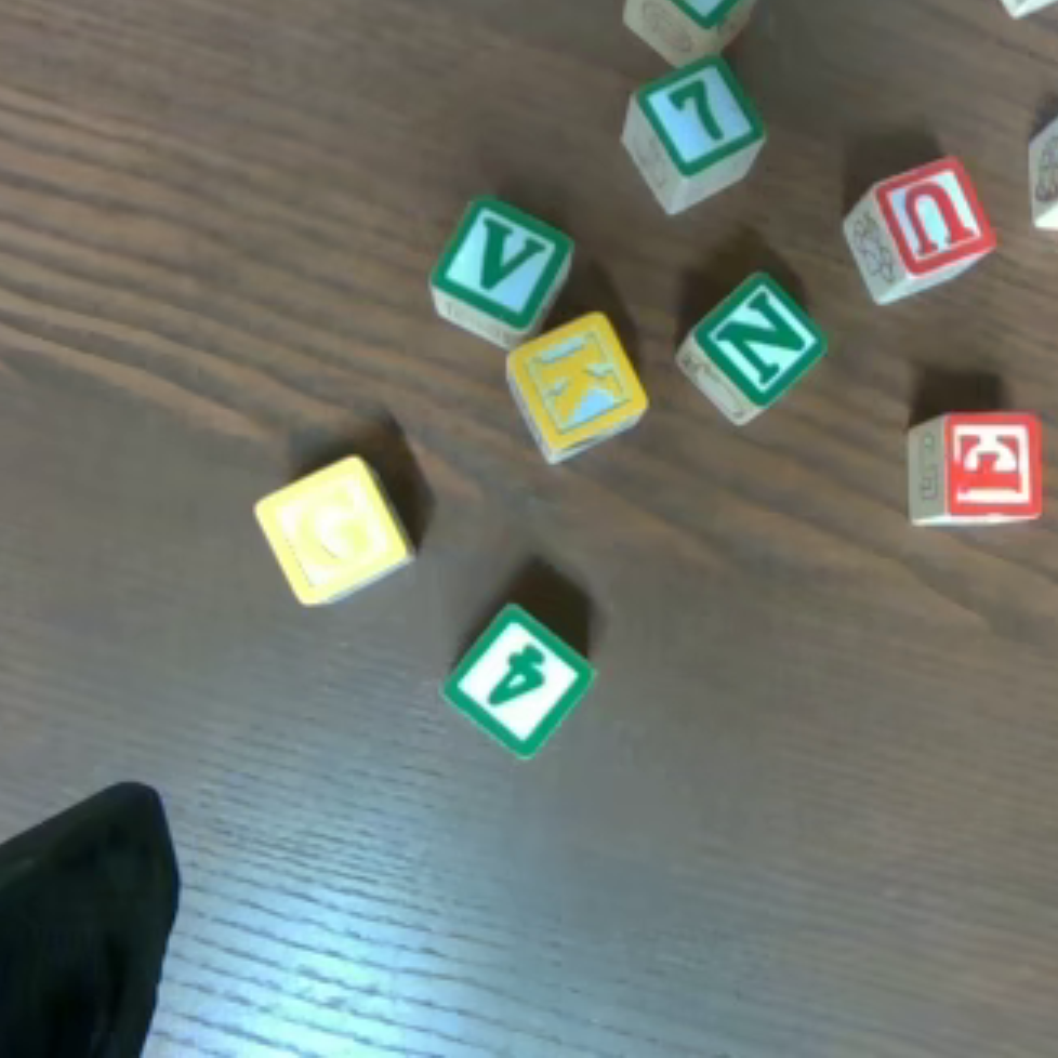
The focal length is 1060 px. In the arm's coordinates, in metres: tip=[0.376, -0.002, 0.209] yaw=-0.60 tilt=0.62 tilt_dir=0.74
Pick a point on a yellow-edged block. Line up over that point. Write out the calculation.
Yellow-edged block: at (329, 520)
Going straight down, the gripper lands at: (550, 703)
Error right in the image ~ -0.059 m
Error up in the image ~ 0.046 m
Image right, in the arm's axes = (cos(yaw), sin(yaw)) = (cos(-0.60), sin(-0.60)) = (0.825, -0.565)
Image up, in the arm's axes = (-sin(yaw), cos(yaw)) = (0.565, 0.825)
Move = error right * image right + error up * image up = -0.059 * (0.825, -0.565) + 0.046 * (0.565, 0.825) = (-0.023, 0.071) m
Target = tip + move = (0.376, -0.002) + (-0.023, 0.071) = (0.353, 0.069) m
Distance to move = sqrt((-0.023)**2 + 0.071**2) = 0.075 m
Already lined up (within 0.02 m)? 0.075 >= 0.02, so no
